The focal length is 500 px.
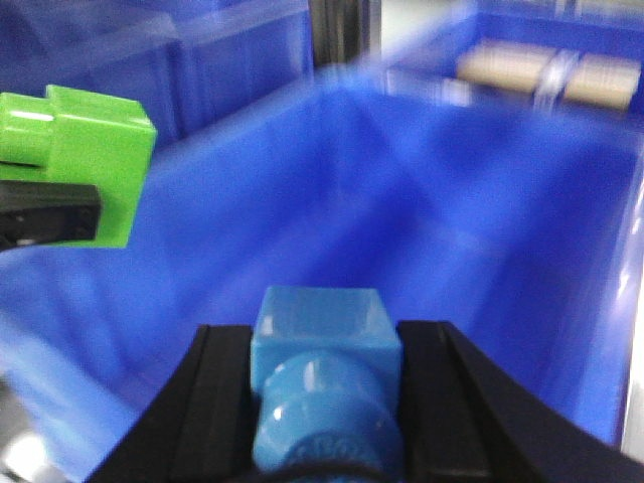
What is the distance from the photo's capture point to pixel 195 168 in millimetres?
413

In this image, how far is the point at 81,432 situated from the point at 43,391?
0.027 m

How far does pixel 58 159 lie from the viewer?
21.3 cm

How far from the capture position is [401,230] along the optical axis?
1.900ft

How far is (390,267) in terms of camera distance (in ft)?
1.737

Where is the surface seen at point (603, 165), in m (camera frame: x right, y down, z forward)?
(0.246, -0.053, 0.444)

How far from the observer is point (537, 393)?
16.03 inches

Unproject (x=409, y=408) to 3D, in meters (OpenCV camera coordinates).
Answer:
(0.016, 0.032, 0.091)

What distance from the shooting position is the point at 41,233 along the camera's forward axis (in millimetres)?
202

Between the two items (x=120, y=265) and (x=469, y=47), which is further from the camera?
(x=469, y=47)

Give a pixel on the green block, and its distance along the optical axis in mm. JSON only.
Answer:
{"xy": [96, 160], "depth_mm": 222}

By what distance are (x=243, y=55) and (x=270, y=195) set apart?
0.962ft

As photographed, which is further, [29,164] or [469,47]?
[469,47]

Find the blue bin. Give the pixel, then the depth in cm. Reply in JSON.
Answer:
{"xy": [454, 200], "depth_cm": 54.6}

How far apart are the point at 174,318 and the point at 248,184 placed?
140 millimetres

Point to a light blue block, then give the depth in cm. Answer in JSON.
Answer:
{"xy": [319, 318], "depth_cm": 10.5}

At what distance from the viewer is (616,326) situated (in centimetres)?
27.6

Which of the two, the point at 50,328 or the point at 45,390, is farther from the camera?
the point at 50,328

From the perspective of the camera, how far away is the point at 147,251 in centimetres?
39.4

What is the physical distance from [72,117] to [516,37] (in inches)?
34.00
